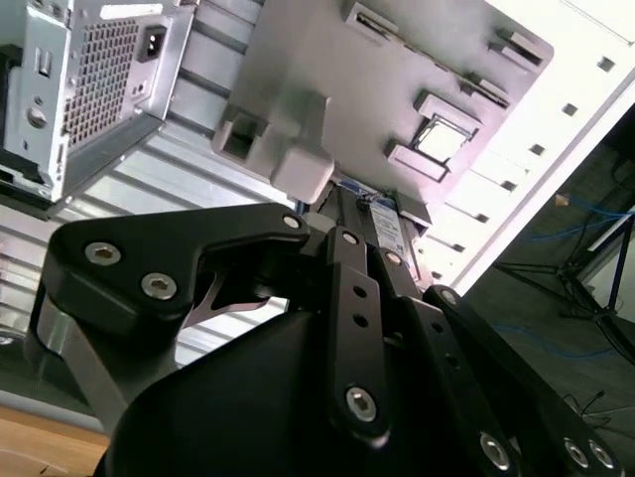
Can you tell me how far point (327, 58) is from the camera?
310 mm

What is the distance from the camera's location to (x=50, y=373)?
0.082 metres

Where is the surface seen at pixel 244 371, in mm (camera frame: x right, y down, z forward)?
(-13, 24, 68)

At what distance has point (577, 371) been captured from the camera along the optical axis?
1.614m

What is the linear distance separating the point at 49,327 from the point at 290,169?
0.152 meters

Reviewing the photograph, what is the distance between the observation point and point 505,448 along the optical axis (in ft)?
0.220

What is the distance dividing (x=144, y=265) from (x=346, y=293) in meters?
0.043

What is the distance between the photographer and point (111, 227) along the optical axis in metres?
0.081

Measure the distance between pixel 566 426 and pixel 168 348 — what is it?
0.086 metres

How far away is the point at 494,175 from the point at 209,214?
13.05 inches

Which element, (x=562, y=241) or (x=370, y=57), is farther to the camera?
(x=562, y=241)

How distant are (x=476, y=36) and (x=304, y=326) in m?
0.298

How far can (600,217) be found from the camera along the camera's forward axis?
1.246 metres

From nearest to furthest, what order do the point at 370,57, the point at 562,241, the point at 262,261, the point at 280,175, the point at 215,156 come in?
the point at 262,261 → the point at 280,175 → the point at 370,57 → the point at 215,156 → the point at 562,241

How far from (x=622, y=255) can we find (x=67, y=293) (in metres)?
1.378

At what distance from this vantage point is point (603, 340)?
151.6cm

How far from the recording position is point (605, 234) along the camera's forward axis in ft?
3.454

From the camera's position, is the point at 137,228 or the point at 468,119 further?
the point at 468,119

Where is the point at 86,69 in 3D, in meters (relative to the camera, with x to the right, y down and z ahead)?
(-0.124, -0.090, 0.210)

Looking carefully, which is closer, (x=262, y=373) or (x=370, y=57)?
(x=262, y=373)

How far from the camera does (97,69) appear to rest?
221 millimetres

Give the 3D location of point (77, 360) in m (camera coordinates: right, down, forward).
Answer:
(-0.045, 0.023, 0.073)

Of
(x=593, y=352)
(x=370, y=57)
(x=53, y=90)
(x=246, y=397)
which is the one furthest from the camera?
(x=593, y=352)
